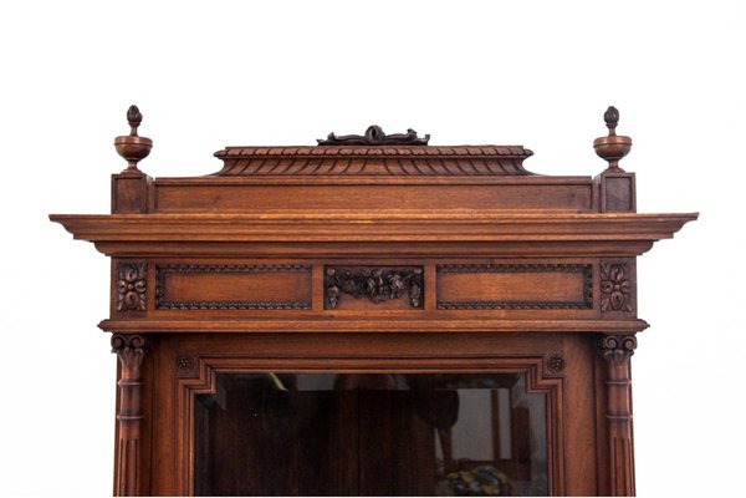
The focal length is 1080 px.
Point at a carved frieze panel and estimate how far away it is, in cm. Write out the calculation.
Location: (515, 286)
Endpoints: (438, 286), (592, 286)
Apparent span = 592 - 438 = 154 px
True span ≈ 26.9 cm
Distance = focal length · true span / apparent span = 1080 · 26.9 / 154 = 188.6 cm
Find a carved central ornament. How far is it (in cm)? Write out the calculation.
Location: (376, 138)
Endpoints: (317, 140), (429, 137)
Apparent span = √((429 - 317)² + (140 - 137)²) = 112 px
True span ≈ 20.4 cm
Distance = focal length · true span / apparent span = 1080 · 20.4 / 112 = 196.7 cm
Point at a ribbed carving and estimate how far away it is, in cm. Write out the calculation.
Location: (374, 161)
Endpoints: (215, 156), (531, 153)
Apparent span = √((531 - 215)² + (156 - 153)²) = 316 px
True span ≈ 56.9 cm
Distance = focal length · true span / apparent span = 1080 · 56.9 / 316 = 194.5 cm
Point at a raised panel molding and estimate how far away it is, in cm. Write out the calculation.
Location: (520, 303)
Endpoints: (439, 288), (592, 286)
Apparent span = √((592 - 439)² + (288 - 286)²) = 153 px
True span ≈ 26.7 cm
Distance = focal length · true span / apparent span = 1080 · 26.7 / 153 = 188.5 cm
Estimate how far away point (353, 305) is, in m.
1.881
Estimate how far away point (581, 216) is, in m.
1.834
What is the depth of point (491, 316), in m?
1.872
